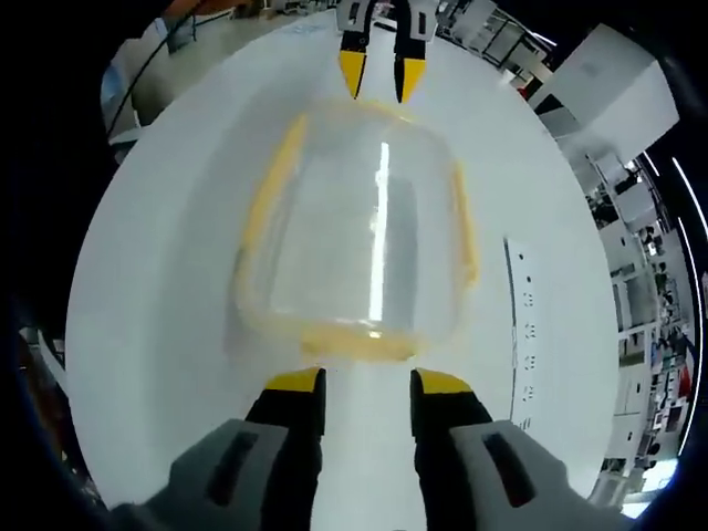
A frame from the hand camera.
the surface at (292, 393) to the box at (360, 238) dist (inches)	6.5
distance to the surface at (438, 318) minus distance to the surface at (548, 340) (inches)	-1.5
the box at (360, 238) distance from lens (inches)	8.8
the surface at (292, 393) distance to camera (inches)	3.2
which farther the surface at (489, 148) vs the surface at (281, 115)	surface at (489, 148)
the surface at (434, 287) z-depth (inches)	9.0
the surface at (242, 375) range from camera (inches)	6.1
